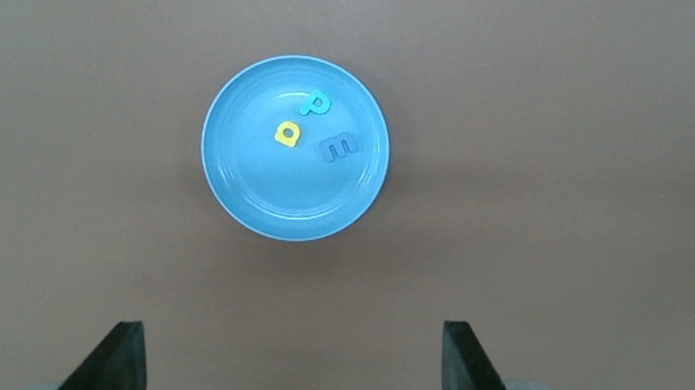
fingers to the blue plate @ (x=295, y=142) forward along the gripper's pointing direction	39cm
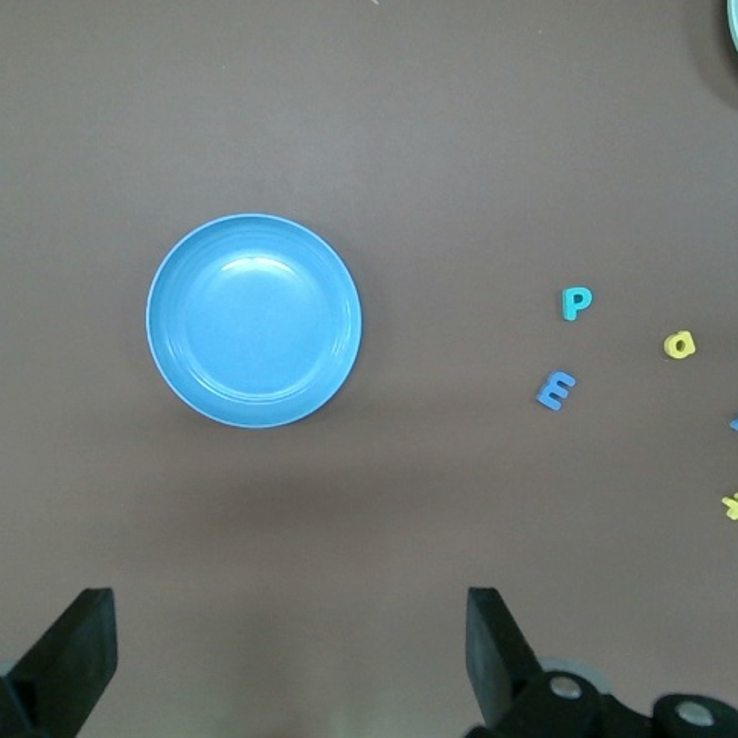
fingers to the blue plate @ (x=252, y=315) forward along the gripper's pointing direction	41cm
